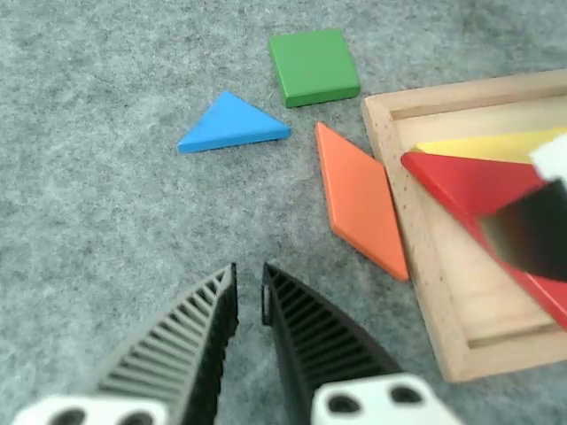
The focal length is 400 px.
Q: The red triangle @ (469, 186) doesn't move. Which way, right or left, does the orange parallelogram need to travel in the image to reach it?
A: right
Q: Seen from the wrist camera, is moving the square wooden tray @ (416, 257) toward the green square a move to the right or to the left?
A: left
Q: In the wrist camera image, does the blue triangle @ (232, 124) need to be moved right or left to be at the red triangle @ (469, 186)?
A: right
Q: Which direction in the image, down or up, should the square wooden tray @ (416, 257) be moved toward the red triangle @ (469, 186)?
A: up
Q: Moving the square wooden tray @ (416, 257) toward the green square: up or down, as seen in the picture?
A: up
